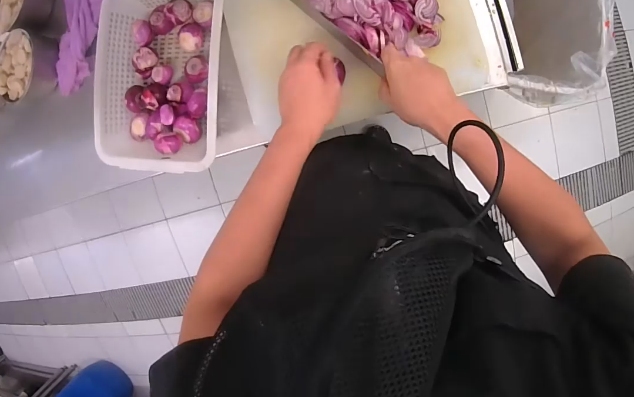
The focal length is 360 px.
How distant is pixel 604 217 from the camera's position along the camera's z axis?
132.5 centimetres

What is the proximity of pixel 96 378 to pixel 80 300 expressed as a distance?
46.5 cm

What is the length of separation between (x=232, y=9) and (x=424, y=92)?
33.8 cm

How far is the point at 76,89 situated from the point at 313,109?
52.3 cm

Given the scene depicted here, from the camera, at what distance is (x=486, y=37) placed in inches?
20.09

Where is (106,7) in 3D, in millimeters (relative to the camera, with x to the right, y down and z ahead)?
(-360, -309, 468)

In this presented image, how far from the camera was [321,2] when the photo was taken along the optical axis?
0.490 m

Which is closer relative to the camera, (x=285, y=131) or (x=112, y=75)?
(x=285, y=131)

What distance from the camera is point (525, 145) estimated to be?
4.272 ft

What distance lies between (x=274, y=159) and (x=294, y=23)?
22.9 centimetres

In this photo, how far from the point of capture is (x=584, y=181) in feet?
4.275

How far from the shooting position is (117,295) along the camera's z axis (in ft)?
5.634

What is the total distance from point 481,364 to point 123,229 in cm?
174.1

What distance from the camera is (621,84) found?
114.4cm

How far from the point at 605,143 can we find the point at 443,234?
5.193 ft

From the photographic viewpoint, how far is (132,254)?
1.646m

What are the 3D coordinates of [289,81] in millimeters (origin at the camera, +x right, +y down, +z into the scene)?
(-37, -150, 451)

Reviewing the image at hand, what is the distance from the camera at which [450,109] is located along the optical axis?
0.404 m

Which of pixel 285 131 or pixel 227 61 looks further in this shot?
pixel 227 61

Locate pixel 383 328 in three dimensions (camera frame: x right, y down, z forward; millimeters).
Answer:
(33, 66, 172)
